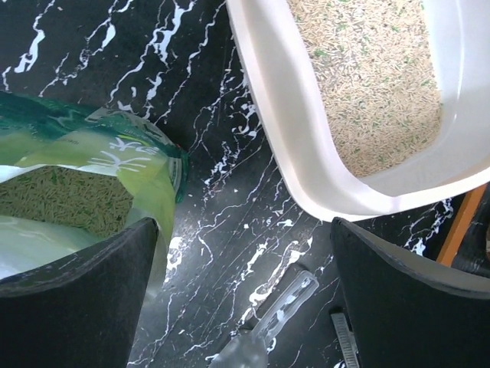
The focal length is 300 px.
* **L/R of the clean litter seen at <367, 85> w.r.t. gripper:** right
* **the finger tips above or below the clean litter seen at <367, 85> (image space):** below
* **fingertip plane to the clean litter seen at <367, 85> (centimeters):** 25.7
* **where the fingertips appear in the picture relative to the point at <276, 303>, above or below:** above
